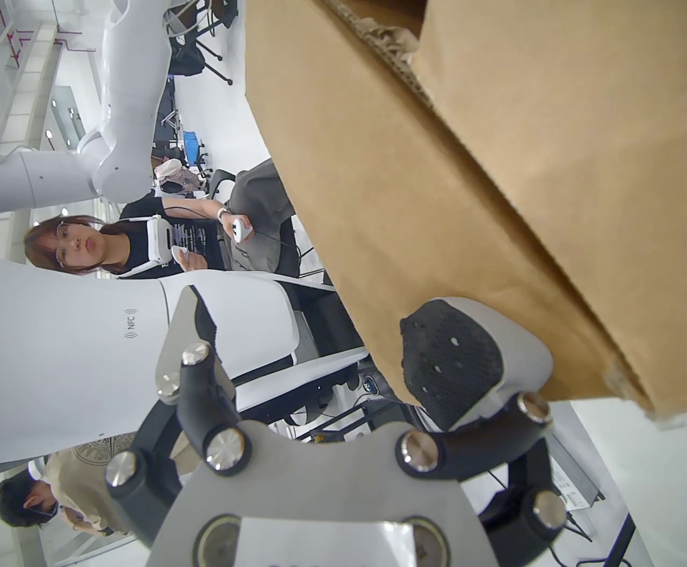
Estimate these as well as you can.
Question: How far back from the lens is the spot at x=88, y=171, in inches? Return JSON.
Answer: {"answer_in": 16.2}

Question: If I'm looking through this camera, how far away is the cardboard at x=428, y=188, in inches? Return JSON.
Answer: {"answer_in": 3.7}

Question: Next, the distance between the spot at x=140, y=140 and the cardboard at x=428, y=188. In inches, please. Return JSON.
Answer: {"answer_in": 21.6}

